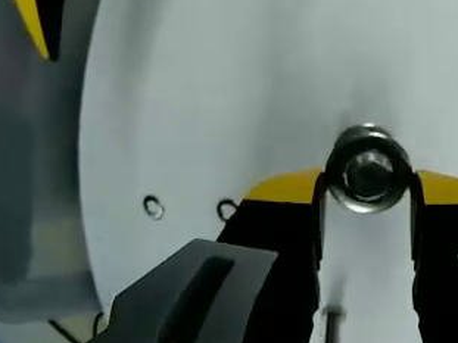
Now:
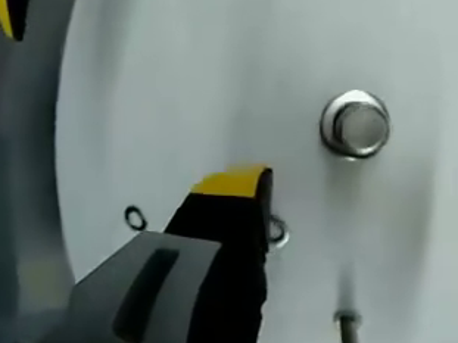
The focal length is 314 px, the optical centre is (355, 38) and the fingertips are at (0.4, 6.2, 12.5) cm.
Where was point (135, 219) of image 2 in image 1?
[153, 207]
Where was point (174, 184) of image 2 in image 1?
[199, 181]
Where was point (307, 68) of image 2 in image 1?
[330, 79]
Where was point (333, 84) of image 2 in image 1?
[352, 91]
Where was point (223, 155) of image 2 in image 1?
[246, 155]
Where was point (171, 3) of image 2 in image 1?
[199, 9]
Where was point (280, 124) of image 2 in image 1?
[302, 129]
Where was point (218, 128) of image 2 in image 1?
[243, 131]
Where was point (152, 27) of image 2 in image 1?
[180, 30]
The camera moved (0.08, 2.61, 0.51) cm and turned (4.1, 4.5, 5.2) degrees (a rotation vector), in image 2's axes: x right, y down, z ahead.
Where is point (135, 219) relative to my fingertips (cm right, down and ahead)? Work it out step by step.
In image 1: (153, 207)
Lens distortion: large, but it mostly cancels out here
With the camera's turn undone = (153, 207) rotated by (-4.1, -4.5, -5.2) degrees = (125, 269)
Shift in y = 269 - 219 = 50 px
Pixels from centre = 269 - 38 = 231 px
Depth = (focal length * move down - pixels from centre * move ahead) / shift = (314 * 2.61 - 231 * 0.51) / 50 = (819.54 - 117.81) / 50 = 701.73 / 50 = 14.0 cm
Right of the camera ≈ -14.3 cm
Down from the camera ≈ 11.8 cm
From the fingertips = (right, down, depth) - fingertips = (-14.3, 11.8, 14.0) - (0.4, 6.2, 12.5) = (-14.7, 5.6, 1.5) cm
Would the fingertips close on that exact spot? no
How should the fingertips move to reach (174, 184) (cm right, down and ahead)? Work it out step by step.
In image 1: (199, 181)
Lens distortion: large, but it mostly cancels out here
With the camera's turn undone = (199, 181) rotated by (-4.1, -4.5, -5.2) degrees = (176, 232)
Shift in y = 232 - 184 = 48 px
Pixels from centre = 232 - 38 = 194 px
Depth = (focal length * move down - pixels from centre * move ahead) / shift = (314 * 2.61 - 194 * 0.51) / 48 = (819.54 - 98.94) / 48 = 720.6 / 48 = 15.0 cm
Right of the camera ≈ -10.9 cm
Down from the camera ≈ 8.8 cm
From the fingertips = (right, down, depth) - fingertips = (-10.9, 8.8, 15.0) - (0.4, 6.2, 12.5) = (-11.3, 2.6, 2.5) cm
Would the fingertips close on that exact spot? no
